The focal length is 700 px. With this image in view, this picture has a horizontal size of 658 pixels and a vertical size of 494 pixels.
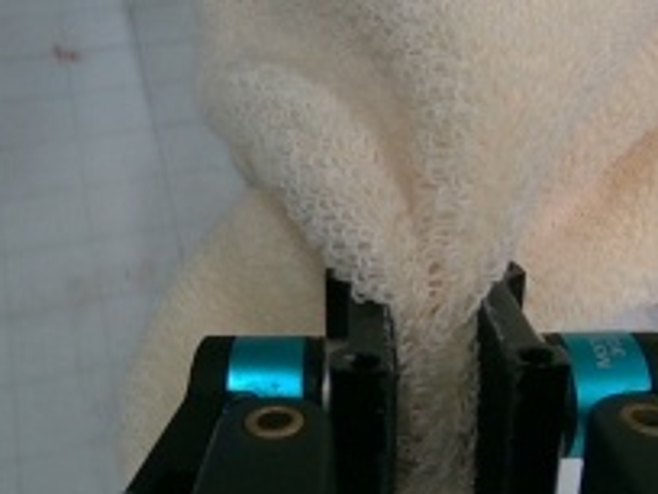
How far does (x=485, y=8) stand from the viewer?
0.115m

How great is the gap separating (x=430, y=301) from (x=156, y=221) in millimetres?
122

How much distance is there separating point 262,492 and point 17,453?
0.127m

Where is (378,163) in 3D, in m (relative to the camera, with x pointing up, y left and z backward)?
(0.013, -0.008, -0.110)

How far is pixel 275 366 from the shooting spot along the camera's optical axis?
0.085 m

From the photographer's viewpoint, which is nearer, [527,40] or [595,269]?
[527,40]

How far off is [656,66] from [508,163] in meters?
0.055

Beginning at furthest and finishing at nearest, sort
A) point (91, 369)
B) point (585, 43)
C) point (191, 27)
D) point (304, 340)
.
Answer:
point (191, 27)
point (91, 369)
point (585, 43)
point (304, 340)

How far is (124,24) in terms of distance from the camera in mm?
251

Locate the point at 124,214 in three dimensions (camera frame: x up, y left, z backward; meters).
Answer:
(0.009, 0.059, -0.205)

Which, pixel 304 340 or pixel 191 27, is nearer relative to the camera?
pixel 304 340

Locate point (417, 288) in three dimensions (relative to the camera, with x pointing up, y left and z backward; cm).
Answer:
(-0.6, -1.3, -10.2)

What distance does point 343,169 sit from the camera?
0.106 metres

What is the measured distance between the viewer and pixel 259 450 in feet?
0.213

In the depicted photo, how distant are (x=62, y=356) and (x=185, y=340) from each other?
5.6 cm

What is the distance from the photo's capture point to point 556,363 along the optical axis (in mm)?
78

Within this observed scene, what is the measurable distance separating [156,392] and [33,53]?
0.497ft

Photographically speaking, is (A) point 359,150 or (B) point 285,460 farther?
(A) point 359,150

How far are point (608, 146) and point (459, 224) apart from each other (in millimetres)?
57

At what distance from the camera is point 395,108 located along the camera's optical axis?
113 millimetres

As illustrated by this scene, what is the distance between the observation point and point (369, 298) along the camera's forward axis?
3.93 inches

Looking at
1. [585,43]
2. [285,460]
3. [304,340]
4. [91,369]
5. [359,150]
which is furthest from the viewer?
[91,369]

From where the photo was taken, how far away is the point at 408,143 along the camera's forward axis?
0.110 m
